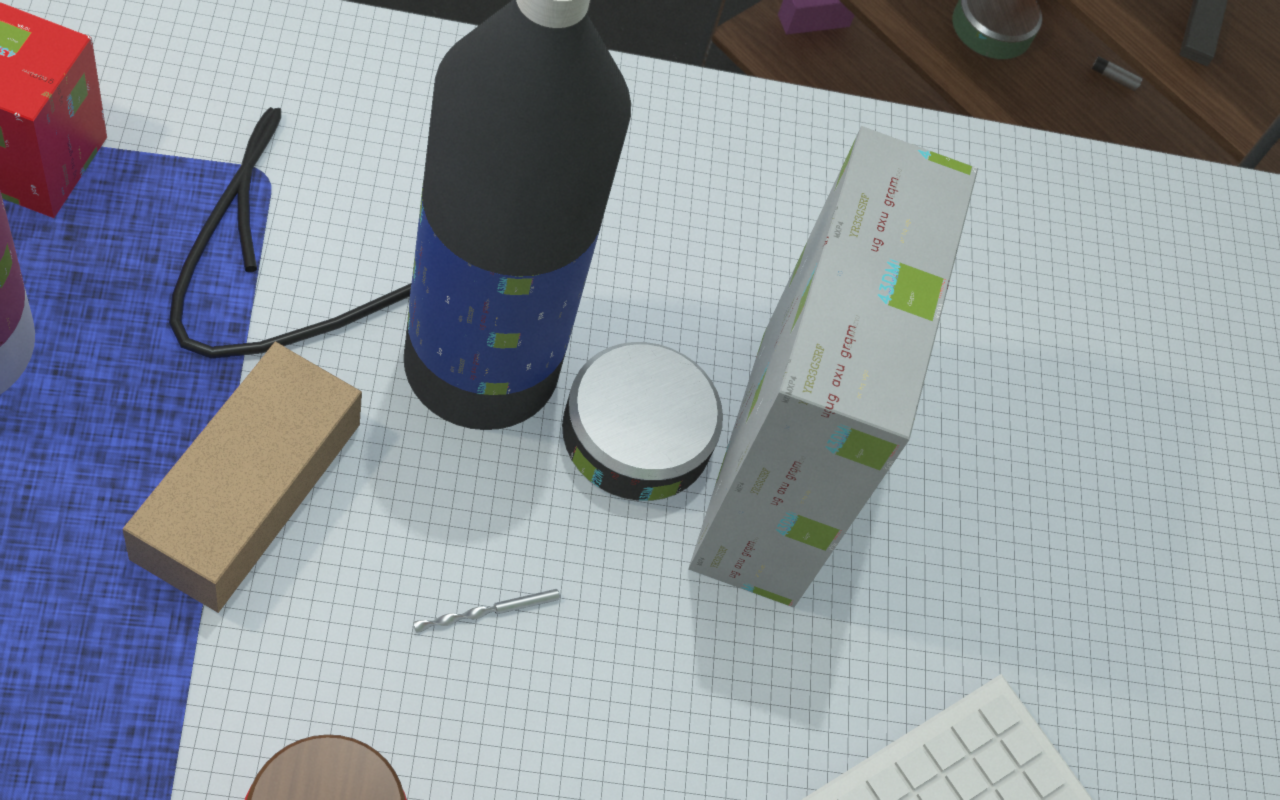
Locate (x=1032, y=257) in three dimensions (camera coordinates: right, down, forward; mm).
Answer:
(246, -89, 1046)

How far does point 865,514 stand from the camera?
0.94 metres

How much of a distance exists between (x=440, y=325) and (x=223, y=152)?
222 millimetres

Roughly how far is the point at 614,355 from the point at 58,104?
32.2 cm

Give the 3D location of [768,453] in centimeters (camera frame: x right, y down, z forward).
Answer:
(6.0, 2.5, 77.5)

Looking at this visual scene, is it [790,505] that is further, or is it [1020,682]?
[1020,682]

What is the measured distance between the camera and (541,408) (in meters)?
0.93

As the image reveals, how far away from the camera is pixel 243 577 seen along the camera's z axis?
0.85m

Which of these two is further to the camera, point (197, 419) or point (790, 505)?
point (197, 419)

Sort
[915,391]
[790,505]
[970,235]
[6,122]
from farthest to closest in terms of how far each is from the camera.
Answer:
[970,235] → [6,122] → [790,505] → [915,391]

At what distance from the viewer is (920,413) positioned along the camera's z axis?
0.97 m

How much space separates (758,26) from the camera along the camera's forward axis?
6.274 ft

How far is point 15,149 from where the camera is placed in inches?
34.80

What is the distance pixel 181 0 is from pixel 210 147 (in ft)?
0.37

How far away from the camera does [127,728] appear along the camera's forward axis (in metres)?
0.80

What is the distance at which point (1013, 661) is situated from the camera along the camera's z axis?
2.976 feet

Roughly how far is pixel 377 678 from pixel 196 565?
10.7 centimetres
